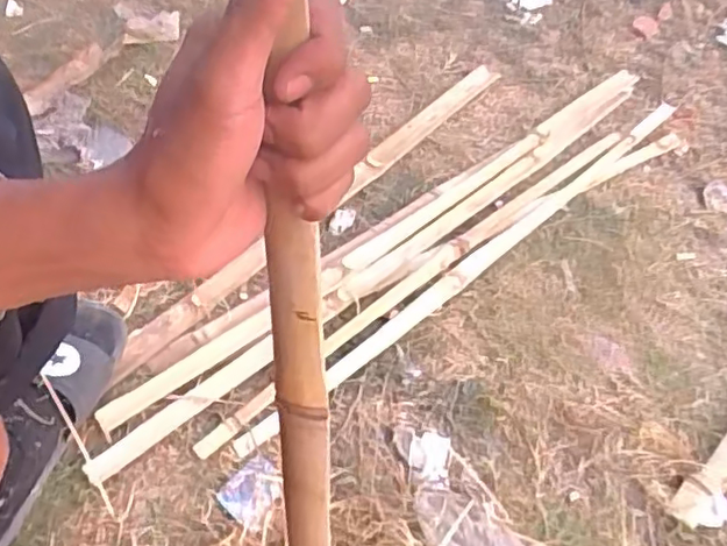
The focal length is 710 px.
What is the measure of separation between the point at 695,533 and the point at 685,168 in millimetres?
528

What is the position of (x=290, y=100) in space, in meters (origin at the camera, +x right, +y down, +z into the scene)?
(-0.025, -0.059, 0.236)

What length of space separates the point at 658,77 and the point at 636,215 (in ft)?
1.036

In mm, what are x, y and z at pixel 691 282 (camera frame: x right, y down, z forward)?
(408, 5, 973)

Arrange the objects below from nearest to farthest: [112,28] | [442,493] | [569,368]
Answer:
1. [442,493]
2. [569,368]
3. [112,28]

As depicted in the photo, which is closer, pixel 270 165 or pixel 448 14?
pixel 270 165

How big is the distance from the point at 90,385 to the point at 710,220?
0.834 m

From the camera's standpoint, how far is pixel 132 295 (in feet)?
2.576

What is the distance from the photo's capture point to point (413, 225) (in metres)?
0.927

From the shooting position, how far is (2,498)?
0.553 metres

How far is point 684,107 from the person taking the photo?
3.786 ft

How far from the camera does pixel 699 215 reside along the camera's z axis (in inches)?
40.91

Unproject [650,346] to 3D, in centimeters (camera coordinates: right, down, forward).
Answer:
(32.7, 7.9, 89.6)

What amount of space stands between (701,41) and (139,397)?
1.094 meters

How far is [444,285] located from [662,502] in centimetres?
30.1

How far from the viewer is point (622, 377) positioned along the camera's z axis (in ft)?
2.828

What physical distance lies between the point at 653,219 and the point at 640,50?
14.37 inches

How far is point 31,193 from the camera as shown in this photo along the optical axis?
245 mm

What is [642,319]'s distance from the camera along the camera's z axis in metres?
0.915

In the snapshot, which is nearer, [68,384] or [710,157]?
[68,384]

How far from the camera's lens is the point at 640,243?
98.3cm

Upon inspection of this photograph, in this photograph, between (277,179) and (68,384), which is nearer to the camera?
(277,179)

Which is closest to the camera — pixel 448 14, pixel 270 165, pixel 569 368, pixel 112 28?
pixel 270 165
